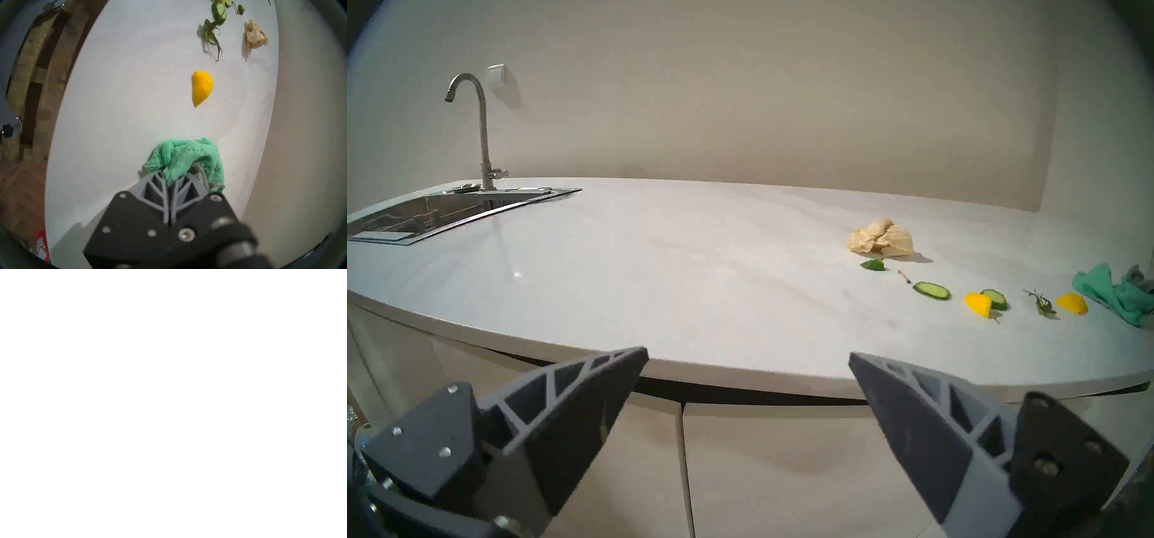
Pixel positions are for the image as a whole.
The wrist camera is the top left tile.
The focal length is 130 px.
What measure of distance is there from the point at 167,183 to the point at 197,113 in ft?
0.29

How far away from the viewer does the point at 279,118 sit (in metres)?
0.79

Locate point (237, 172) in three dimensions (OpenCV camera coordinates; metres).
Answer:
(0.173, 0.105, 0.335)

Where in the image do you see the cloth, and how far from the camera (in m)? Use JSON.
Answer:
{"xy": [185, 157], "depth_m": 0.098}

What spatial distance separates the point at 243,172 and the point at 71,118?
1.486 feet

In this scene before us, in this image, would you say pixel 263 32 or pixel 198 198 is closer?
pixel 198 198

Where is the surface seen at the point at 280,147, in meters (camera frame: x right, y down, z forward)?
(0.709, 0.095, 0.767)

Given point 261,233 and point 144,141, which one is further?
point 261,233

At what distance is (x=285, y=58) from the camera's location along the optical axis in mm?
769

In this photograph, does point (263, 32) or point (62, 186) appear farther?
point (263, 32)

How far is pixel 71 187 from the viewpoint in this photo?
7.1 centimetres

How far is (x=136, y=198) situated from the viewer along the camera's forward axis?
0.220 ft

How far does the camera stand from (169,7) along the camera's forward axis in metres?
0.10

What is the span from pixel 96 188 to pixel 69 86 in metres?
0.07

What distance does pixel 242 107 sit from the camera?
26.4 centimetres

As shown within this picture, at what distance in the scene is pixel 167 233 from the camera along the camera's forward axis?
0.05m

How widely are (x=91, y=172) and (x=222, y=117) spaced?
0.597 feet

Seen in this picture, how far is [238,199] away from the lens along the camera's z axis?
45.5 cm
